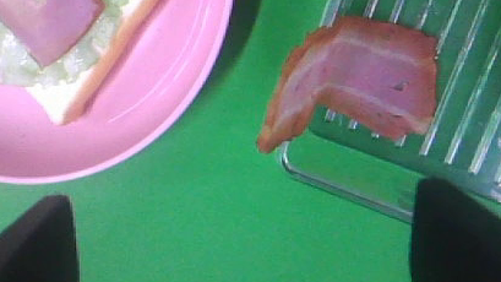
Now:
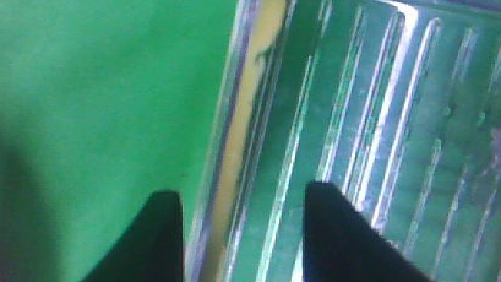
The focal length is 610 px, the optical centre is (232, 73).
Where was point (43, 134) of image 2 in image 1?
out of view
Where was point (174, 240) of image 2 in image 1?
on the gripper
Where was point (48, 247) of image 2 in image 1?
out of view
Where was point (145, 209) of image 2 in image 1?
on the gripper
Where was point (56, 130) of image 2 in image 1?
out of view
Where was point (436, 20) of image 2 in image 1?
out of view
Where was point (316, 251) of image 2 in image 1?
on the gripper
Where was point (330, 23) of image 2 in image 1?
out of view
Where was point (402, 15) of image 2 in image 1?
out of view
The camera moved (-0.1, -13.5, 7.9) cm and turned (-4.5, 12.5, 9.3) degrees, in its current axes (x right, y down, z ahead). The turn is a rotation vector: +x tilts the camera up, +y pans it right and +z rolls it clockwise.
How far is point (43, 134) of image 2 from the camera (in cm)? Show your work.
In image 1: out of view, so can't triangulate
Depth by eye ≈ 18.3 cm
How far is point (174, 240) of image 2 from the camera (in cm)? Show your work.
In image 1: it moves with the camera, so can't triangulate
Depth by eye ≈ 10.3 cm
